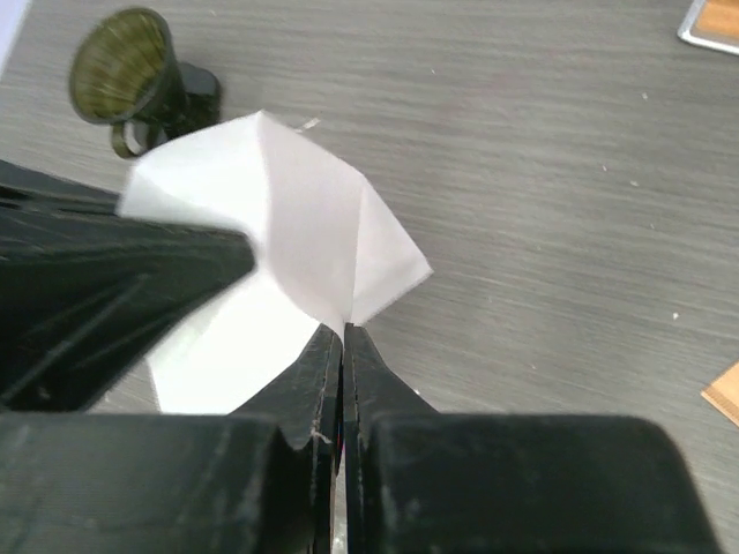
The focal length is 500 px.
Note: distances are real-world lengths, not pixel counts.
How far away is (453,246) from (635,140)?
14.2 centimetres

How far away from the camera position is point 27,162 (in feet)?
1.728

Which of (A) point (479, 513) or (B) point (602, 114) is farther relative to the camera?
(B) point (602, 114)

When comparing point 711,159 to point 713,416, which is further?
point 711,159

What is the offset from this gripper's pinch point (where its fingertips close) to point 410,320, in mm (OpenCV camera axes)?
(38, 14, 217)

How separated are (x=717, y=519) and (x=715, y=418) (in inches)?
2.24

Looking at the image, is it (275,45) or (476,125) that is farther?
(275,45)

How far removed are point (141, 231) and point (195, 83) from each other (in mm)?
382

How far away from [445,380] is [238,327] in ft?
0.734

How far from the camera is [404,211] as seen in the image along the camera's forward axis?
0.386 meters

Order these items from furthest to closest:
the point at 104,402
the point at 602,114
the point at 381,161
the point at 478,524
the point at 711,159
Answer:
the point at 104,402
the point at 381,161
the point at 602,114
the point at 711,159
the point at 478,524

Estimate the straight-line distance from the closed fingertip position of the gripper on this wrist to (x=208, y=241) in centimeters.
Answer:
4.7

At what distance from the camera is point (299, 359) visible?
110mm

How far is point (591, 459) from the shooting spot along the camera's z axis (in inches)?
1.29

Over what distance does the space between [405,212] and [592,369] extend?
17.0 cm

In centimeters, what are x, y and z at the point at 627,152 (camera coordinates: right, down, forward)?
(17.6, -8.5, 34.6)

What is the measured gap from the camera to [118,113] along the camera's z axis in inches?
16.85

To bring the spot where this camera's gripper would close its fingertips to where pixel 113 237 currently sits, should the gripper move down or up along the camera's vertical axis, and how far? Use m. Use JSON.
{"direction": "up", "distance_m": 0.027}

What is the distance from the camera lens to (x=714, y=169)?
328mm

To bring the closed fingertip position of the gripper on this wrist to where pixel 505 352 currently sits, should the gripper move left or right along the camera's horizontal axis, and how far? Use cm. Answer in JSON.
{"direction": "right", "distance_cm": 10.1}

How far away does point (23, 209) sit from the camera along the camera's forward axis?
0.119m

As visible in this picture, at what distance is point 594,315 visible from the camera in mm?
332

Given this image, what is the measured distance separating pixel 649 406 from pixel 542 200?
0.151 meters

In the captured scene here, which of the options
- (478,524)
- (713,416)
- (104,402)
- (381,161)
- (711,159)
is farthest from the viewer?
(104,402)

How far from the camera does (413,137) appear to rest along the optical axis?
0.396 metres

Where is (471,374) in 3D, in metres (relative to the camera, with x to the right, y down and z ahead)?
(0.070, 0.067, 0.347)

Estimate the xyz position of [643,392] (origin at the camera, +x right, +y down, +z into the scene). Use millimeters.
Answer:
(170, 72, 314)
